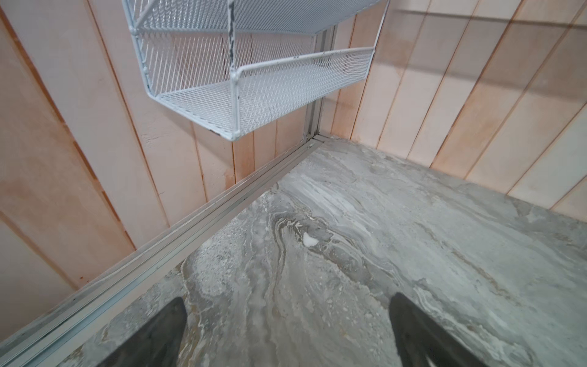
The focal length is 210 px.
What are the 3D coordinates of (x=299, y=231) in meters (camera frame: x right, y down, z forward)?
(0.015, 0.054, 0.273)

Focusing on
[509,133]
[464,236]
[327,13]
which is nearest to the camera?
[464,236]

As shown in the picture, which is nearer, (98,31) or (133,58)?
(98,31)

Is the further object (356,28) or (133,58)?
(356,28)

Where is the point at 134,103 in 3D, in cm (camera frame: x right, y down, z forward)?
(-16.6, -8.7, 22.3)

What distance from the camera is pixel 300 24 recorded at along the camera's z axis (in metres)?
0.325

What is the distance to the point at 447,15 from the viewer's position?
35.0cm

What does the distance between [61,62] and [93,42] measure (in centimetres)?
3.0

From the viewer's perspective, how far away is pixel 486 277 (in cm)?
24.4

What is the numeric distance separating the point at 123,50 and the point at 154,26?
0.155ft

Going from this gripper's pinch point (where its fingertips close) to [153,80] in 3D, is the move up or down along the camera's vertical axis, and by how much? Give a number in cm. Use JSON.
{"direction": "up", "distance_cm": 14.9}

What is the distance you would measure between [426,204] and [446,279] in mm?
130

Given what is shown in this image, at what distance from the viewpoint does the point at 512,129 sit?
0.365 m

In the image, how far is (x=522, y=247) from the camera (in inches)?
11.12

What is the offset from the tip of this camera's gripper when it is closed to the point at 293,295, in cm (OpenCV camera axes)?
(0.7, 5.2, 11.7)

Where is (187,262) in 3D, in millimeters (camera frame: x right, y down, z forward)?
(-112, 77, 229)

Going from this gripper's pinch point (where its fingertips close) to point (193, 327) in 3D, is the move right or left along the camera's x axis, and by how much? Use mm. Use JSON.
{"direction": "left", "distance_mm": 84}

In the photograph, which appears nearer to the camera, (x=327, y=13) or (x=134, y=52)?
(x=134, y=52)

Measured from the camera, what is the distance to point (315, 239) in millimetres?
266

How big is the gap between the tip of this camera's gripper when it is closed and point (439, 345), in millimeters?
57

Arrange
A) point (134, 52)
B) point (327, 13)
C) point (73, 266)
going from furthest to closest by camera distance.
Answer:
1. point (327, 13)
2. point (73, 266)
3. point (134, 52)

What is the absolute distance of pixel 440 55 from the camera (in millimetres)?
376

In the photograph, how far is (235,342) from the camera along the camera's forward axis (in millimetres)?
177

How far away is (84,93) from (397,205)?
1.316 feet

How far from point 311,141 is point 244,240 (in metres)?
0.323

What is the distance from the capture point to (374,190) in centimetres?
35.3

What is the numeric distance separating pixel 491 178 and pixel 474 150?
0.204 feet
